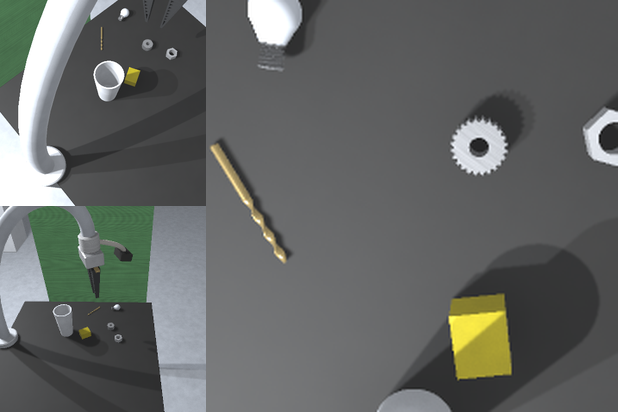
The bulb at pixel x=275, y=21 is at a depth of 27.3 centimeters.
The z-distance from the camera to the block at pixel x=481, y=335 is 30.0 centimeters.
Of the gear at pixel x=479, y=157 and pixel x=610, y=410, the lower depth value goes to the gear at pixel x=479, y=157.
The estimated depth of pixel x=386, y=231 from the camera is 31.5 centimeters.
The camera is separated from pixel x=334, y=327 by 33.4 centimeters.
